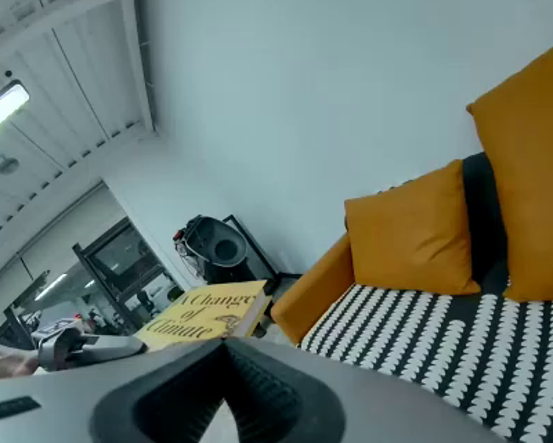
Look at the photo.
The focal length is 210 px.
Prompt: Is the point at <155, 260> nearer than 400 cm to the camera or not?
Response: Yes.

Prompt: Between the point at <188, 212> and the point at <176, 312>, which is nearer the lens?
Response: point at <176, 312>

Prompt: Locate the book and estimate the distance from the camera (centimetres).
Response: <201, 310>, 27 cm

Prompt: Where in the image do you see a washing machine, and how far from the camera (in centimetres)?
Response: Not visible.

